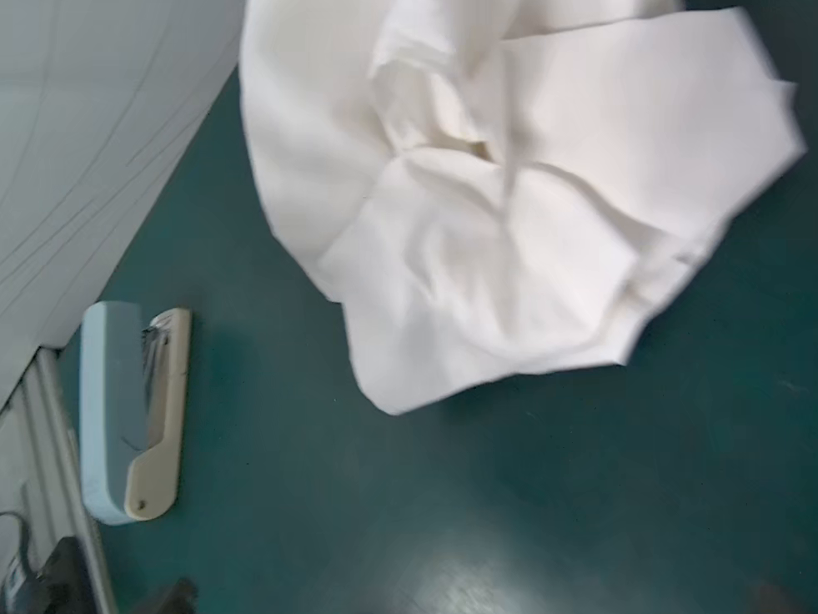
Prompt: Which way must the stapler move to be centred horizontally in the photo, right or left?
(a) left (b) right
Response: b

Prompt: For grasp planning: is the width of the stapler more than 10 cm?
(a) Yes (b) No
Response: b

